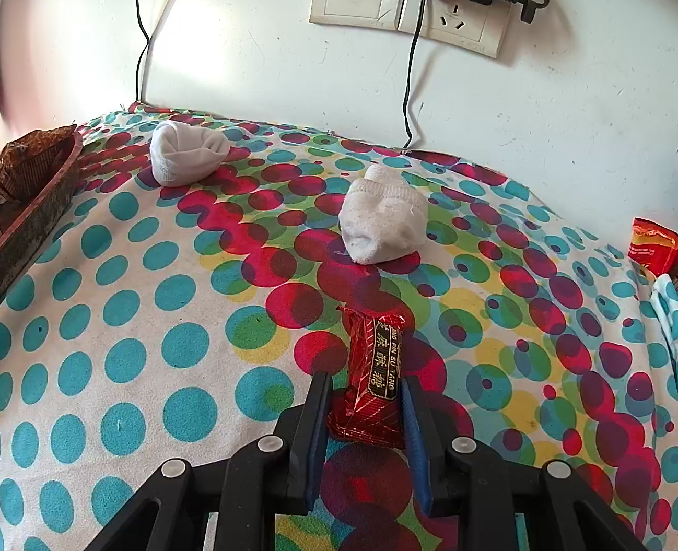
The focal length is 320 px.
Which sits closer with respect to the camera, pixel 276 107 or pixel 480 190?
pixel 480 190

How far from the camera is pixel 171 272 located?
0.542ft

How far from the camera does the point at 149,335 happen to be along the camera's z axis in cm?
13.7

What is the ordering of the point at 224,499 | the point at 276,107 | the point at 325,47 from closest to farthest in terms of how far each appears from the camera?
the point at 224,499
the point at 325,47
the point at 276,107

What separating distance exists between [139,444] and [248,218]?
0.148m

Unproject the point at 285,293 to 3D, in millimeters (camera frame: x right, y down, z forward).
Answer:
(-27, 9, 161)

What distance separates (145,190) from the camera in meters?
0.212

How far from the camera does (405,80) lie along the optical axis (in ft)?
0.806

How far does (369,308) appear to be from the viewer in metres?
0.159

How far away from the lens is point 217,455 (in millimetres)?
103

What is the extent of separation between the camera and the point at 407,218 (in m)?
0.163

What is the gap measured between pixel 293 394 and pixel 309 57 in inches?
11.67

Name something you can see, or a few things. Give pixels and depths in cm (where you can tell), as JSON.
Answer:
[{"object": "socket plate", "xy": [411, 0]}, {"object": "red candy bar", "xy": [373, 371], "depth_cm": 11.1}]

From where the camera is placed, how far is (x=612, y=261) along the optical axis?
0.712 ft

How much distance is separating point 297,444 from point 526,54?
0.299 metres

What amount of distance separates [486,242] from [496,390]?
0.112m

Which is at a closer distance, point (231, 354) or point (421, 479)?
point (421, 479)

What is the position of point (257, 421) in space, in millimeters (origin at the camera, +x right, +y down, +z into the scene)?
(-33, 57, 115)
